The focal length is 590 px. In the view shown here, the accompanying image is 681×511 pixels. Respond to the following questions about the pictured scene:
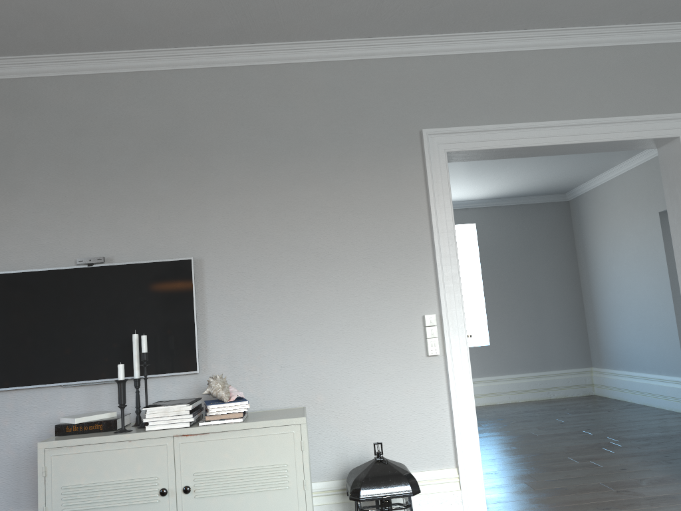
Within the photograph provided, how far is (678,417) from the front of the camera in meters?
5.81

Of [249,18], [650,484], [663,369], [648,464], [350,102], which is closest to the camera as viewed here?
[249,18]

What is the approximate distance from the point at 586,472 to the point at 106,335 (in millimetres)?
3303

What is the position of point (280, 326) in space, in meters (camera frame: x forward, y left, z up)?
(3.16, 0.32, -0.40)

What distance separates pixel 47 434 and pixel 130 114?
1.74m

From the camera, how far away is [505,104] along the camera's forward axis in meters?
3.41

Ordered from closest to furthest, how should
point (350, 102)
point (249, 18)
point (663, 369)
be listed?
point (249, 18), point (350, 102), point (663, 369)

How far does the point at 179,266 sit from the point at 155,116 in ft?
2.83

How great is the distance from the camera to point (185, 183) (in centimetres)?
324

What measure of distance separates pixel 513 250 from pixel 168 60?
5936 millimetres

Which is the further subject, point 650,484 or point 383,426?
point 650,484

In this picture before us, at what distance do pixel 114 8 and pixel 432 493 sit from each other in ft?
9.46

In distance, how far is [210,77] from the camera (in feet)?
10.9

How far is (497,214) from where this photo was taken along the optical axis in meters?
8.15

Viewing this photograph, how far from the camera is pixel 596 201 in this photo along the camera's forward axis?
750cm

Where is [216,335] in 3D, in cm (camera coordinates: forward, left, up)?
(313, 66, -45)

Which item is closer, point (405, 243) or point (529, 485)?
point (405, 243)

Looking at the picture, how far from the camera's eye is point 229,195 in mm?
3241

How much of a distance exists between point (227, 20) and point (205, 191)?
896 mm

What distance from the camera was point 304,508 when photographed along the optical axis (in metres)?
2.54

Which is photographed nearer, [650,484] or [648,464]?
[650,484]

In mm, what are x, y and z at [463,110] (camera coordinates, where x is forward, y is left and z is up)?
(3389, -705, 809)

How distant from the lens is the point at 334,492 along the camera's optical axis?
303 centimetres
